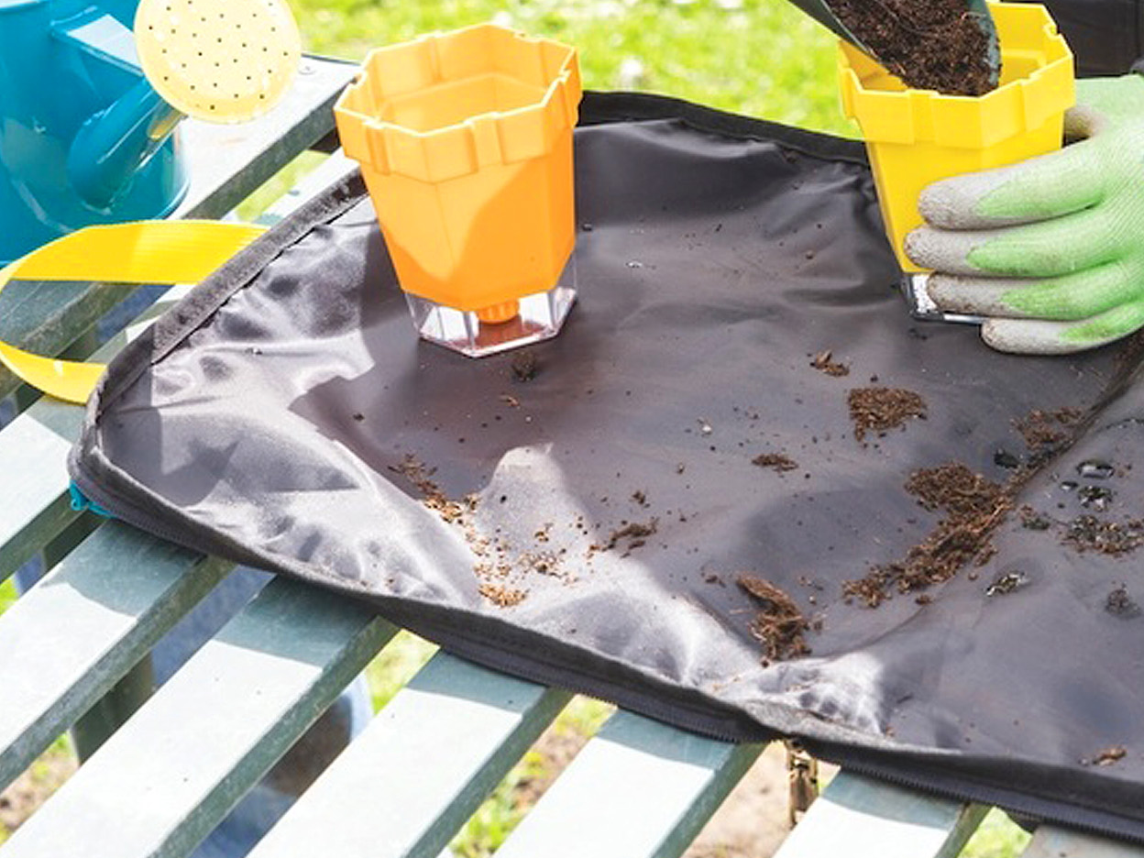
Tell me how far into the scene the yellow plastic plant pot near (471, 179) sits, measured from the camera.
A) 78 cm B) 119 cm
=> B
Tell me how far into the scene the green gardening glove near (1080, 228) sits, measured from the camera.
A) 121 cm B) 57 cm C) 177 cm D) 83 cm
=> A
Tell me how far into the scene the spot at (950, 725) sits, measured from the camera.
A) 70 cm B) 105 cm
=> B
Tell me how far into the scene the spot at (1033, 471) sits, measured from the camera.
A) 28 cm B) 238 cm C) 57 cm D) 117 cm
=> D
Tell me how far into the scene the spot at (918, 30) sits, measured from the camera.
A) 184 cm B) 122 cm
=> B
